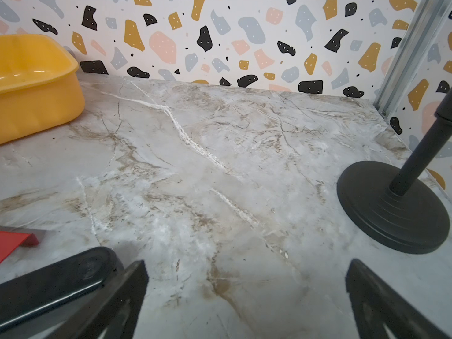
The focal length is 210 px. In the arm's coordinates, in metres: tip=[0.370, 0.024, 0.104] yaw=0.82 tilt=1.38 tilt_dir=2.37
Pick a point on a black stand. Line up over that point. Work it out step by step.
Black stand: pixel (393, 206)
Where the gripper would land: (239, 333)
Offset right in the picture ≈ 0.161 m
Offset up in the picture ≈ 0.099 m
Picture right, in the arm's axes = (cos(yaw), sin(yaw)) = (cos(0.82), sin(0.82)) = (0.682, 0.731)
Picture up, in the arm's axes = (-sin(yaw), cos(yaw)) = (-0.731, 0.682)
Move = offset right × picture right + offset up × picture up = 0.161 × (0.682, 0.731) + 0.099 × (-0.731, 0.682) = (0.037, 0.185) m
New position = tip + move = (0.370, 0.024) + (0.037, 0.185) = (0.407, 0.209) m
Length of the move = √(0.037² + 0.185²) = 0.189 m
Lined up to begin with (within 0.02 m)? 0.189 ≥ 0.02, so no
